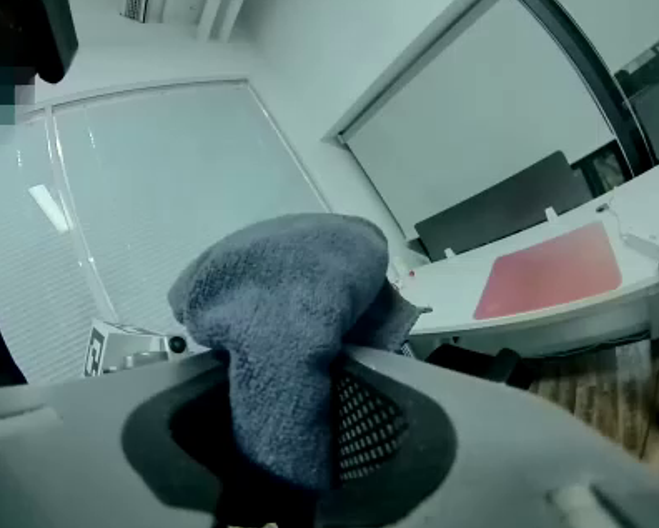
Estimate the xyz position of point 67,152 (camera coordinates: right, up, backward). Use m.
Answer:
(-1.053, 0.405, -0.630)

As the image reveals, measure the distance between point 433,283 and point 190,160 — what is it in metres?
1.358

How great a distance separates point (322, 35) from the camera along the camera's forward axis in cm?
106.1

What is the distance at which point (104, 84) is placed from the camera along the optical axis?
2.425 ft

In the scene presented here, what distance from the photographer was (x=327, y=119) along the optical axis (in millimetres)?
1331

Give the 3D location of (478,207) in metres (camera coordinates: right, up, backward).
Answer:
(0.772, 0.266, -1.196)

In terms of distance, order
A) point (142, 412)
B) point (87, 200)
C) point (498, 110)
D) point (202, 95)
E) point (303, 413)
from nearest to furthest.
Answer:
point (142, 412)
point (303, 413)
point (87, 200)
point (498, 110)
point (202, 95)

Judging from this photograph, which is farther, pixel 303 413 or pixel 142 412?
pixel 303 413

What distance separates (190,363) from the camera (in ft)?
0.256

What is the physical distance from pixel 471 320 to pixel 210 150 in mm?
1375

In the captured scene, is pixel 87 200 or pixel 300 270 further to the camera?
pixel 87 200

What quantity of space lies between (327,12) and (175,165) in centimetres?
117.4

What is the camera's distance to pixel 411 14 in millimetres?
771

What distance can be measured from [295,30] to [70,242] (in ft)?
5.361

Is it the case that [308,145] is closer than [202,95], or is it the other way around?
[202,95]

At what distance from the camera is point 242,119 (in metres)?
1.256

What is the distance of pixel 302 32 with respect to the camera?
111.3cm

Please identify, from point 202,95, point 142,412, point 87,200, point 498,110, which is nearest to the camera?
point 142,412

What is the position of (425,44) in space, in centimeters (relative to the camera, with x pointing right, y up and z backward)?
(49.8, 102.0, -90.4)

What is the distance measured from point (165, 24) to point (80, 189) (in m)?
1.366

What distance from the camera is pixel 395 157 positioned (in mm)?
1369

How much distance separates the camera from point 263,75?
1.396 meters

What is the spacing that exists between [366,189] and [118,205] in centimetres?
138.1
